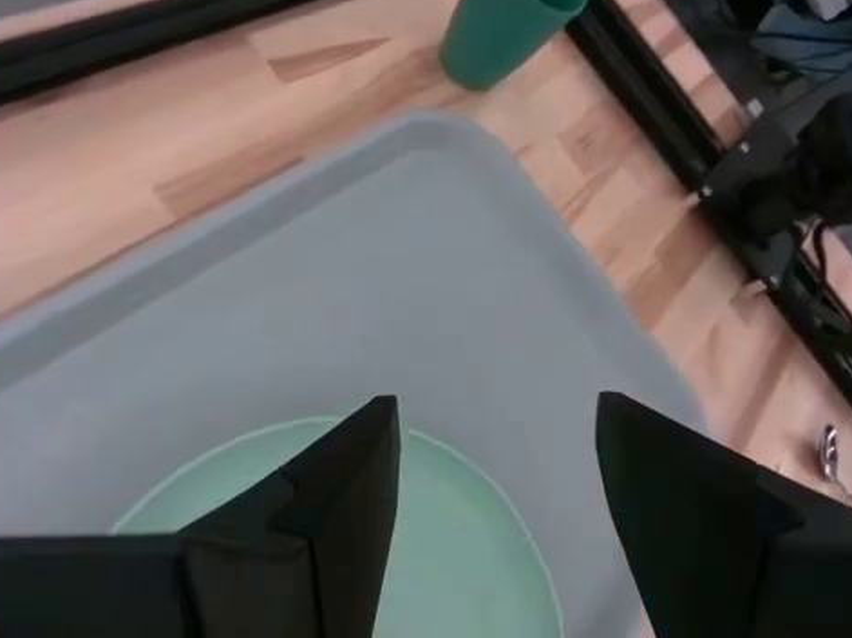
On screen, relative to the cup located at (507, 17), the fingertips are lower.
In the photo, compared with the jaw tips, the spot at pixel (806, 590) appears lower.
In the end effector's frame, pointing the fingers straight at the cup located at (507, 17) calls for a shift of 3.3 centimeters right and 11.5 centimeters up.
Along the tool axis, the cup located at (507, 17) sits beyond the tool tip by 35.5 centimeters.
